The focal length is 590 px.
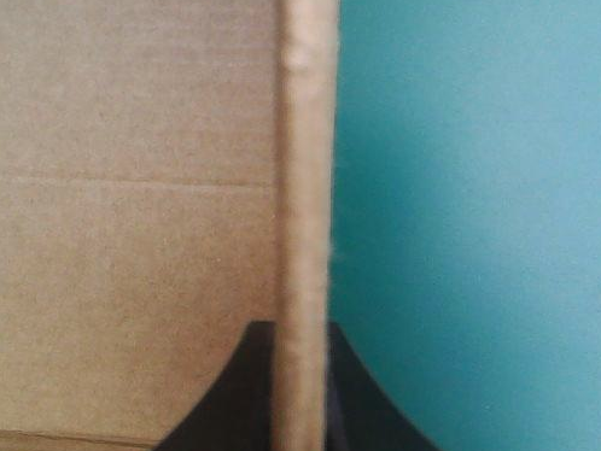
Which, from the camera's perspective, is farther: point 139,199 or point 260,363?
point 139,199

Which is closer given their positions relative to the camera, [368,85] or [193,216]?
[193,216]

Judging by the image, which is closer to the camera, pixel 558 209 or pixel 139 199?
pixel 139 199

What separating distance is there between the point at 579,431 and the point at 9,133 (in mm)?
244

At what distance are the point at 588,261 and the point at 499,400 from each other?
7.1 cm

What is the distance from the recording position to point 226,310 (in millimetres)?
175

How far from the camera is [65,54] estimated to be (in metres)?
0.16

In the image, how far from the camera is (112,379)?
0.588 feet

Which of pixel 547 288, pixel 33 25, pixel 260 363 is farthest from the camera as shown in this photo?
pixel 547 288

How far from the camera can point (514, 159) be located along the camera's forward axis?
10.72 inches

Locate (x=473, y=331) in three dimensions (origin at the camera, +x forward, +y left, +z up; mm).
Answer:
(270, -77, -47)

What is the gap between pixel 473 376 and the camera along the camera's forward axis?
268 mm

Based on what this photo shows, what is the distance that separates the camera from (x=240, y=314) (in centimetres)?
17.5

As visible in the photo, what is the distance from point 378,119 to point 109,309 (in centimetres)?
16.8

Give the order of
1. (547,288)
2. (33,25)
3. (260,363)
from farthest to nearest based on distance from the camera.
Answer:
(547,288) > (33,25) > (260,363)

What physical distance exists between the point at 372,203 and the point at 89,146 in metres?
0.15

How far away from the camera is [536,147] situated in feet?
0.89

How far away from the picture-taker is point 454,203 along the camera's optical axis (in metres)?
0.28

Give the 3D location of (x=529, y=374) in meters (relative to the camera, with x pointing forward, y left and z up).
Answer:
(0.262, -0.098, -0.064)

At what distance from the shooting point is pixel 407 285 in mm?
280

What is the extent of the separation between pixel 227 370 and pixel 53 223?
0.10 metres

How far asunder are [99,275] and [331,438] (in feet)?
0.37

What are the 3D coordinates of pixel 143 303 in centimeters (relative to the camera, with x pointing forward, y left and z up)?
(17.5, 4.6, -2.3)
